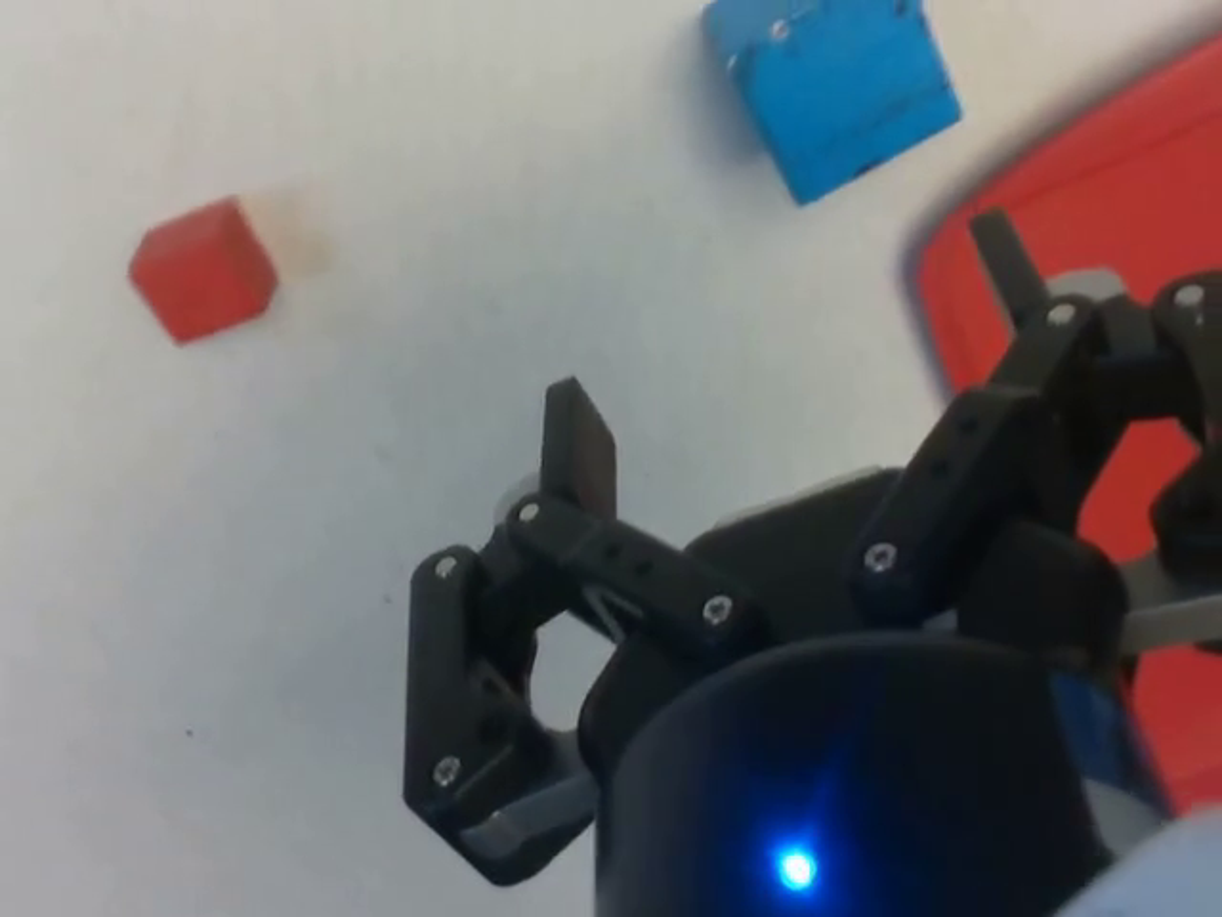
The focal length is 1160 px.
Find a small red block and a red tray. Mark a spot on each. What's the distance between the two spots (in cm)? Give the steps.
Small red block: pixel (201, 266), depth ≈ 34.5 cm
Red tray: pixel (1121, 195), depth ≈ 38.0 cm
Gap across the image ≈ 28.8 cm
Depth gap = 38.0 − 34.5 = 3.5 cm
Straight-line distance = √(gap across the image² + depth gap²) = √(28.8² + 3.5²) = 29.0 cm
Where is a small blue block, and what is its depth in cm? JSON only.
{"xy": [842, 81], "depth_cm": 30.5}
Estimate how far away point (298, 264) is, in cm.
37.7
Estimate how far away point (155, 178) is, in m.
0.358
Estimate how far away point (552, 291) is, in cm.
38.9
